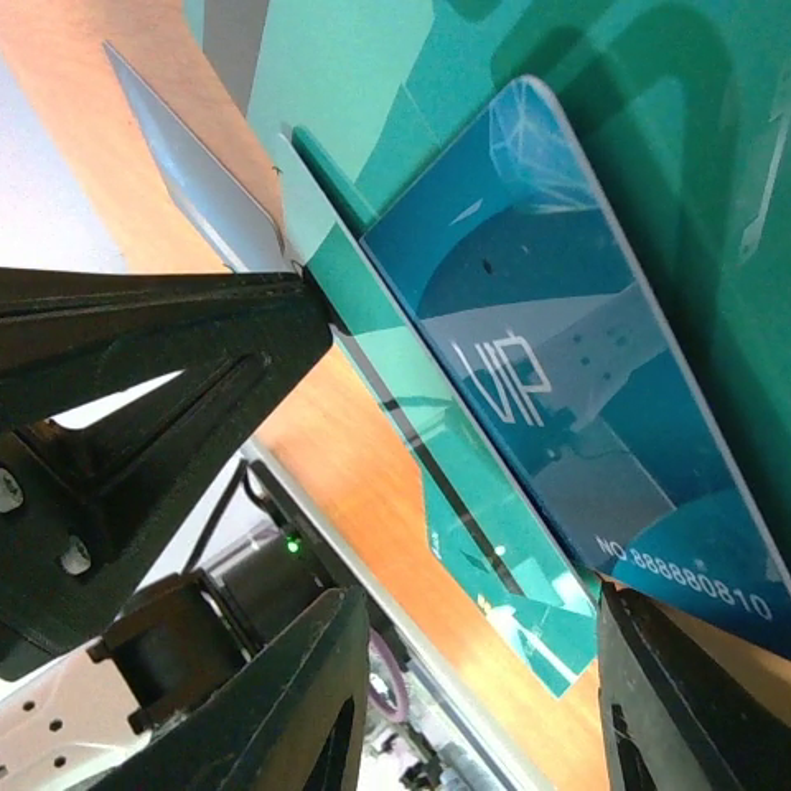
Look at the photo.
The thin credit card at (x=505, y=256): lateral and vertical shift needed to align the TCP in meters? Answer in JSON. Use signs: + is right and up.
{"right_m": 0.002, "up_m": 0.057}
What is the depth value of the thin credit card at (x=505, y=256) in meters? Answer in JSON.
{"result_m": 0.060}
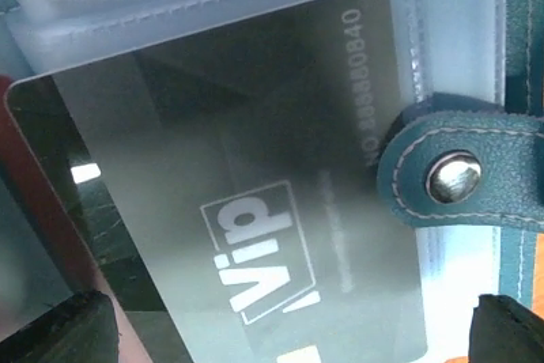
The black card at (x=231, y=137): lateral and vertical shift needed to align the TCP in meters? Answer in JSON. Positive means right and up.
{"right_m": -0.009, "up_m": 0.037}
What is the depth value of the black card at (x=231, y=137) in meters? Answer in JSON.
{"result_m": 0.080}
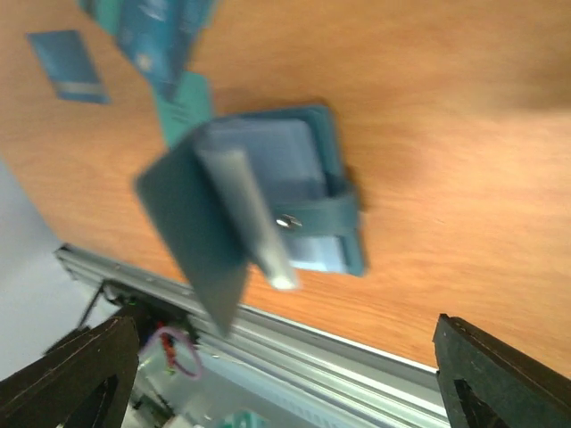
The card holder at (x=254, y=186): lateral and vertical shift needed to align the TCP in meters? Answer in JSON. Use signs: + is right and up.
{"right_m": -0.016, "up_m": 0.006}
What is the depth value of the teal card at (x=189, y=109) in meters? Answer in JSON.
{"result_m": 0.218}
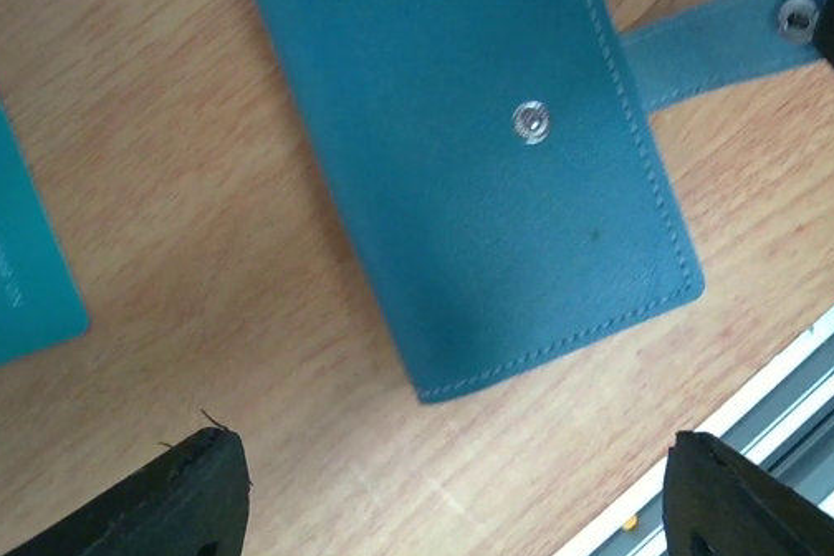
The card holder at (x=447, y=43): lateral and vertical shift needed to align the TCP in meters? Answer in JSON. Positive means right and up.
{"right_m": -0.003, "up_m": 0.049}
What is the depth value of the card holder at (x=447, y=43) in meters? Answer in JSON.
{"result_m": 0.141}
